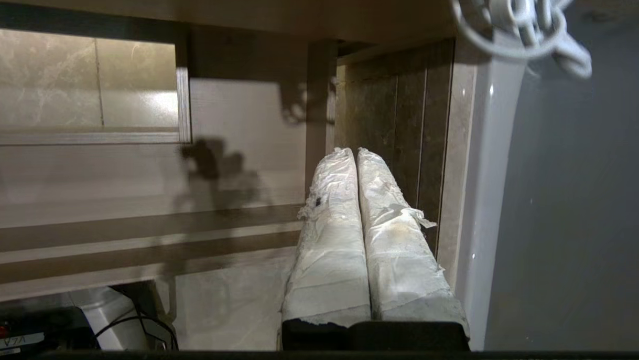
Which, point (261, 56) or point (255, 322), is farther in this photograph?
point (255, 322)

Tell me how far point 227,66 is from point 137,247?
37.1 cm

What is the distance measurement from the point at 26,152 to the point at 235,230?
0.372 meters

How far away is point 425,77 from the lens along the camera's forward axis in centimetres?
55.1

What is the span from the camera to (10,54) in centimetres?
73.4

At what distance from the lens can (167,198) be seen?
2.225 ft

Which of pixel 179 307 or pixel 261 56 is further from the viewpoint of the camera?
pixel 179 307

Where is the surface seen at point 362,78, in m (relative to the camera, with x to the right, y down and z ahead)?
(0.094, -0.221, 0.738)

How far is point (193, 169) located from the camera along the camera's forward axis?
27.06 inches

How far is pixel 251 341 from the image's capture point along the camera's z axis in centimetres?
109.0

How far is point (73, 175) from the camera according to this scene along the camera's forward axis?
61.2 centimetres

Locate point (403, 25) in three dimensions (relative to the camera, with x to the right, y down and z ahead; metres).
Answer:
(0.111, -0.204, 0.446)

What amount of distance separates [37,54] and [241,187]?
1.756ft

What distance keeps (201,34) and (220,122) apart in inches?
6.58

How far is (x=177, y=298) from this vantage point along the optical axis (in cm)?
97.5

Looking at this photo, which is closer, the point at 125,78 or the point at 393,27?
the point at 393,27

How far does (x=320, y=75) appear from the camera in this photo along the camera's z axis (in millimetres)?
674
